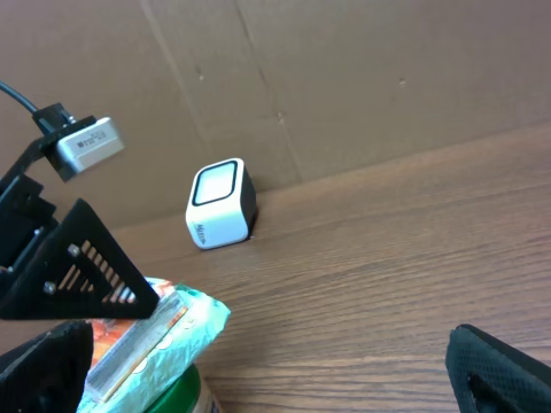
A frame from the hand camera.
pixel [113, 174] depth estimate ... 74 centimetres
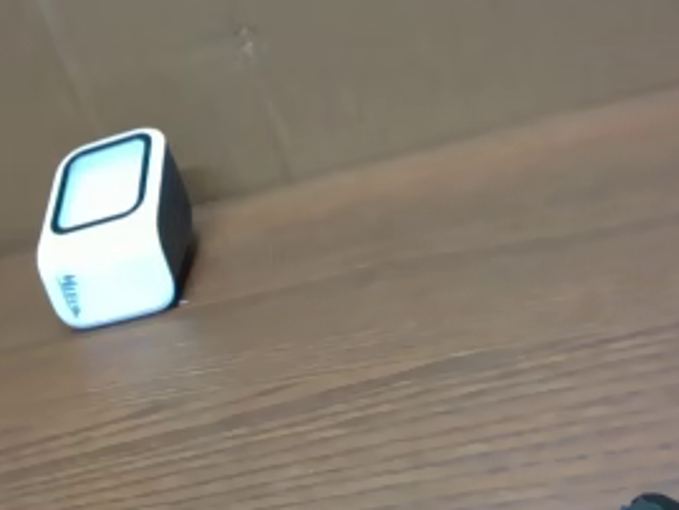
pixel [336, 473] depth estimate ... 36 centimetres
